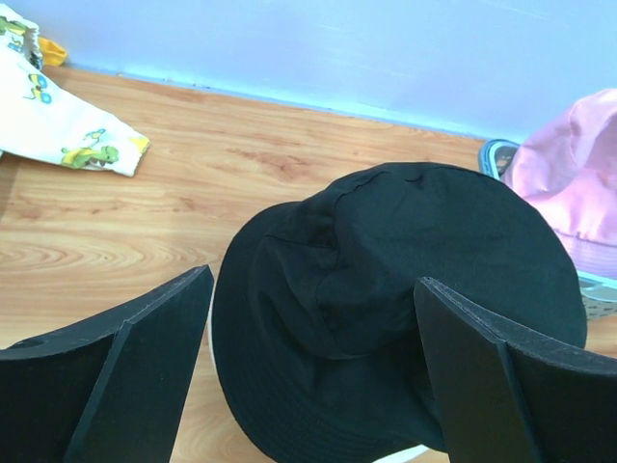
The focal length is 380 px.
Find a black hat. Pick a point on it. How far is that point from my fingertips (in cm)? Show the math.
Where the fingertips would meet: at (312, 281), depth: about 14.9 cm
Black hat: at (315, 346), depth: about 21.4 cm
Ahead = object depth - fingertip depth = 21.4 - 14.9 = 6.5 cm
Right of the fingertips: about 0.2 cm
Down from the fingertips: about 4.5 cm
Straight-line distance = sqrt(ahead^2 + right^2 + down^2) = sqrt(6.5^2 + 0.2^2 + 4.5^2) = 7.9 cm
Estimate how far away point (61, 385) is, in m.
0.063
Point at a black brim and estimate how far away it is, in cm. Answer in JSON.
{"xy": [287, 426], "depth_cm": 25.6}
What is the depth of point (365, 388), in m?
0.231
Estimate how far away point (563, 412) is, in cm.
6.1
